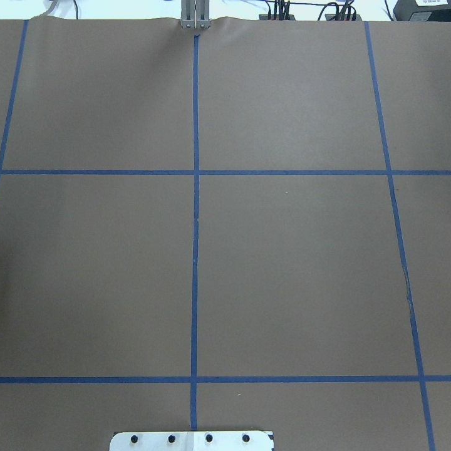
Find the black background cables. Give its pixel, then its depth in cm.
(282, 7), 113.1 cm
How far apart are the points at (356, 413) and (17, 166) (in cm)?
79.4
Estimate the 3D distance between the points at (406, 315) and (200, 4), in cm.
77.1
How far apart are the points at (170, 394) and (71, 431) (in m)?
0.17
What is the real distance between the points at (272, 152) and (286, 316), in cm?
34.4
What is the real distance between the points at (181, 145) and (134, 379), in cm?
47.4
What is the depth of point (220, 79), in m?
0.98
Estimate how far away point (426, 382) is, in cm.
76.3
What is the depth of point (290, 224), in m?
0.86
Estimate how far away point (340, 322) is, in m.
0.80
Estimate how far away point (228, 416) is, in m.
0.74
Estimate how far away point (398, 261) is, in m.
0.84
